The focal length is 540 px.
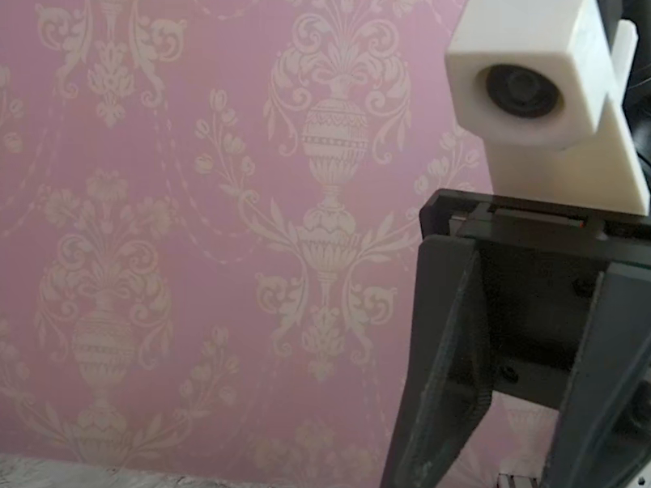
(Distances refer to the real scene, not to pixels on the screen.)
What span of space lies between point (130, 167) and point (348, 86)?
0.285m

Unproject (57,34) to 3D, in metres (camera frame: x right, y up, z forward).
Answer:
(-0.310, 0.236, 0.705)

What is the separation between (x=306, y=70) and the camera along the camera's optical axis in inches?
25.85

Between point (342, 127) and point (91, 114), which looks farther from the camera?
point (91, 114)

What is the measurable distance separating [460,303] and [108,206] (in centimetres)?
65.0

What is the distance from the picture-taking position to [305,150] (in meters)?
0.674

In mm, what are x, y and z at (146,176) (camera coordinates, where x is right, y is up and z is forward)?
(-211, 80, 717)

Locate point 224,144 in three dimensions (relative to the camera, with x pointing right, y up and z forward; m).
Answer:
(-0.115, 0.115, 0.691)

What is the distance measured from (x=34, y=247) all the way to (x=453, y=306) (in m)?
0.718

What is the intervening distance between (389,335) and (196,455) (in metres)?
0.301

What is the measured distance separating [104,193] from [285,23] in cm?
29.8

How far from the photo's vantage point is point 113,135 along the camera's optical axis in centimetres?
71.5

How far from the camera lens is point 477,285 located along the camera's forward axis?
0.555 ft

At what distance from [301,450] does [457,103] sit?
673 mm

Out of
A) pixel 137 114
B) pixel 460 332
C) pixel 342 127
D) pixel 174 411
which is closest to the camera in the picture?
pixel 460 332

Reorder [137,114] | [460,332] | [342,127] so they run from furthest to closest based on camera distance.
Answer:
[137,114]
[342,127]
[460,332]

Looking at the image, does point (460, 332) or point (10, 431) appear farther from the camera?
point (10, 431)

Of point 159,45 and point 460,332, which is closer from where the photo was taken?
point 460,332

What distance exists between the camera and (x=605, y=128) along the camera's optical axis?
0.141 metres

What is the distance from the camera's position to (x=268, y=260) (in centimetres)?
70.7

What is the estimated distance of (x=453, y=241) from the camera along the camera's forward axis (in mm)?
172

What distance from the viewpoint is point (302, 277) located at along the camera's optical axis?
27.69 inches

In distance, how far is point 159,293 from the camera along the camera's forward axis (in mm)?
741
